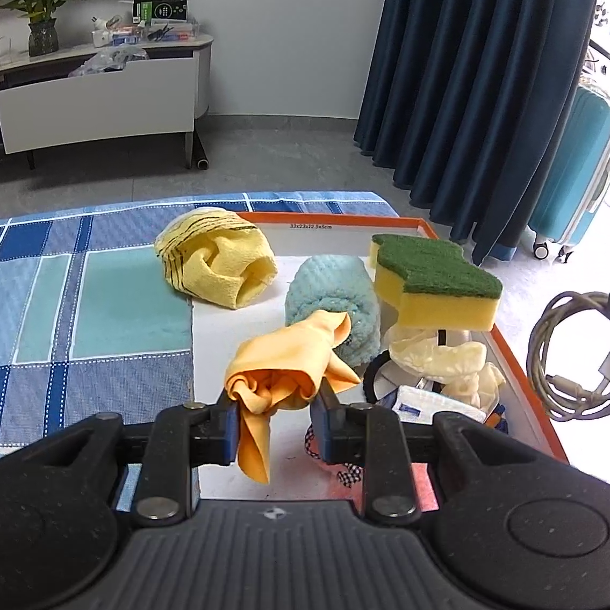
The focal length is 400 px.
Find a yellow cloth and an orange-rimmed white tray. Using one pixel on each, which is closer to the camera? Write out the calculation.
Yellow cloth: at (220, 263), depth ≈ 30.7 cm
Orange-rimmed white tray: at (509, 370), depth ≈ 26.0 cm
Compare the depths: 26.0 < 30.7
Closer to the camera: orange-rimmed white tray
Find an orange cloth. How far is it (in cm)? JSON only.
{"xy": [290, 360], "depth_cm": 13.0}
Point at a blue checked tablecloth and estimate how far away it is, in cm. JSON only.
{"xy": [11, 317], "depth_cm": 29.2}
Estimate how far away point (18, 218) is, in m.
0.40
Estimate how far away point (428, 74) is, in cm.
112.3
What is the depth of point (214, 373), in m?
0.28
